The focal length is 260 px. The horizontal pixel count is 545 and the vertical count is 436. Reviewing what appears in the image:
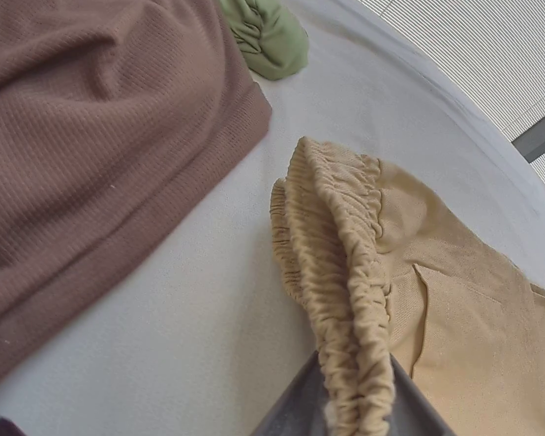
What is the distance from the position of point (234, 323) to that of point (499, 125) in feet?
4.998

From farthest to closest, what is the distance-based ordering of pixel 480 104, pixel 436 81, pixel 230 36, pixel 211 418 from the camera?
pixel 480 104 → pixel 436 81 → pixel 230 36 → pixel 211 418

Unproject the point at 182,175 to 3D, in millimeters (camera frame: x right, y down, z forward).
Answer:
(-43, -20, 123)

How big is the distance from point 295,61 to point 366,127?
9.3 cm

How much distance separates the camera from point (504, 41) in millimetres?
659

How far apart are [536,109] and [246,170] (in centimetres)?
153.5

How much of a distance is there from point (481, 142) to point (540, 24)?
92.0 cm

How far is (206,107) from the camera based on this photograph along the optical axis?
136 mm

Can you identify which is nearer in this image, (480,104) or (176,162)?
(176,162)

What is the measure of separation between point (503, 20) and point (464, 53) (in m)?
0.241

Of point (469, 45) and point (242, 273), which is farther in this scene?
point (469, 45)

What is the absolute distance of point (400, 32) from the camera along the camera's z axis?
2.828 ft

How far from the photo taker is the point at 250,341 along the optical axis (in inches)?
4.21

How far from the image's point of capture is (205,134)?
13.4cm

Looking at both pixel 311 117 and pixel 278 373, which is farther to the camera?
pixel 311 117

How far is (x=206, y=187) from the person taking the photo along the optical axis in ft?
0.423

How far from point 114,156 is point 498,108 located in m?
1.487

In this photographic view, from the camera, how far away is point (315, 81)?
0.777 feet

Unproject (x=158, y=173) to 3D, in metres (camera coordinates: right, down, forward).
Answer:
(-0.053, -0.020, 0.117)

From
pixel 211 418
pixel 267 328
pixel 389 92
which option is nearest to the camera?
pixel 211 418

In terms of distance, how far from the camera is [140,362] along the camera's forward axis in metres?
0.089

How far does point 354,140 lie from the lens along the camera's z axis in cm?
21.2

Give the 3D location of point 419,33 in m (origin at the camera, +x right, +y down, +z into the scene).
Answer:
(0.584, -0.822, 0.830)
